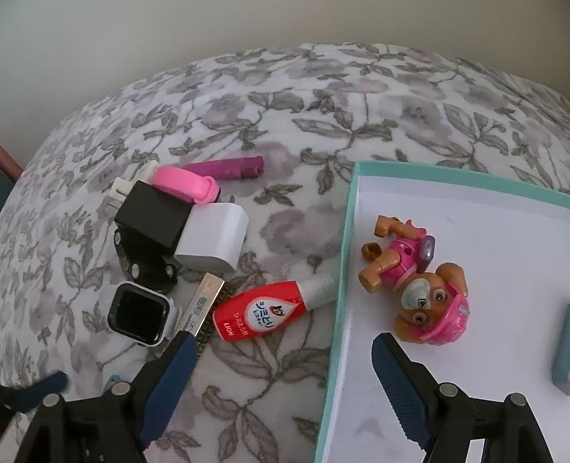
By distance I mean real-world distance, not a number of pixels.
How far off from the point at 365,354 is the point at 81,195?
383 millimetres

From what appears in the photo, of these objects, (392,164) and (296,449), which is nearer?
(296,449)

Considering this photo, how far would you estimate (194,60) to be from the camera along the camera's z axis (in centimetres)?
44.7

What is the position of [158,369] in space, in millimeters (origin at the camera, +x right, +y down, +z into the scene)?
(-42, 45, 73)

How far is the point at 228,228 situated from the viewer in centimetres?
17.4

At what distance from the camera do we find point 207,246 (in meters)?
0.168

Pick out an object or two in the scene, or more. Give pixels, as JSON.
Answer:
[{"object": "shallow teal-rimmed white box", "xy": [344, 233]}]

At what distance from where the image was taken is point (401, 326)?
0.127 meters

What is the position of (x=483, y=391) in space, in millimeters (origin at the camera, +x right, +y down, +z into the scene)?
(121, 92, 106)

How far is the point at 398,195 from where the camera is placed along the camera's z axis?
0.602 ft

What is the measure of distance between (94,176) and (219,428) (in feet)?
1.150

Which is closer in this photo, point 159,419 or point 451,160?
point 159,419

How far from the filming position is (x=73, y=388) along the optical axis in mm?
158

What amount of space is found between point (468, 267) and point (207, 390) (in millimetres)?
191

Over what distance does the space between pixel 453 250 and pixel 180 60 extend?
1.890 ft

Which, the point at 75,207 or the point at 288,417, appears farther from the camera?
the point at 75,207

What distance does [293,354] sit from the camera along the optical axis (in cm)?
14.9

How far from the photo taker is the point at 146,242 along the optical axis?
18.1 centimetres
